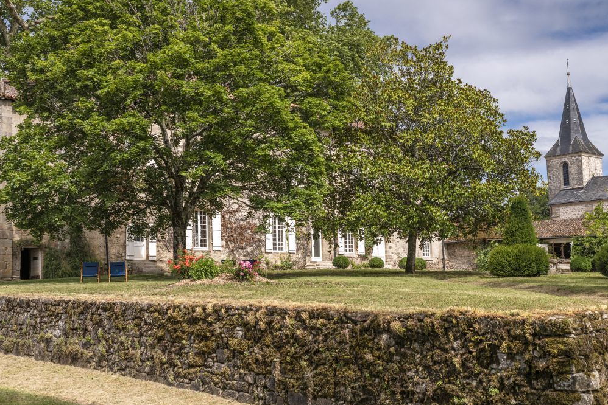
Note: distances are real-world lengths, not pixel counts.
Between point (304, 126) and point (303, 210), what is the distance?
273cm

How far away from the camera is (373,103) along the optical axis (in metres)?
24.2

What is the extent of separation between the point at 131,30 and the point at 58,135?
13.4 ft

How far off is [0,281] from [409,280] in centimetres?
1526

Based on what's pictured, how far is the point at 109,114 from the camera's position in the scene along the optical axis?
65.6ft

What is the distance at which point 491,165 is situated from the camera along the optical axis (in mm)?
23131

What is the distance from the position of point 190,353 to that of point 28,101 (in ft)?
49.7

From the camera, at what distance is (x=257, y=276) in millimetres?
17686

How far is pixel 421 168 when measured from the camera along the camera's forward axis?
22556mm

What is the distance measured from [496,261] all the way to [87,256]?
1623 centimetres

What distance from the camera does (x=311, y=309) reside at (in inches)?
310

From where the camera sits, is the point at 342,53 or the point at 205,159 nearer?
the point at 205,159

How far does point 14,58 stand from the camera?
2068cm

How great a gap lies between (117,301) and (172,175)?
1110cm

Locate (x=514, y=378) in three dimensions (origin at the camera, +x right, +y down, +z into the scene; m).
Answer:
(1.98, 1.66, 6.05)

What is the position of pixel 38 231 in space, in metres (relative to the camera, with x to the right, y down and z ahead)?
(-8.49, 0.92, 20.29)

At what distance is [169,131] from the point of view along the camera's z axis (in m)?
24.9

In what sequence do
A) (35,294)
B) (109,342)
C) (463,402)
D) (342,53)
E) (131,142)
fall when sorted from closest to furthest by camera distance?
(463,402), (109,342), (35,294), (131,142), (342,53)

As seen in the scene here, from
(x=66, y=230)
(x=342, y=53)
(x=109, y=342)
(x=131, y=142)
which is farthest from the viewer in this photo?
(x=342, y=53)

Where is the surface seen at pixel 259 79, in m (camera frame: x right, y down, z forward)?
(-1.43, -3.93, 20.39)

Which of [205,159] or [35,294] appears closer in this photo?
[35,294]

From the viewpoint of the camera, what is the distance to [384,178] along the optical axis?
914 inches
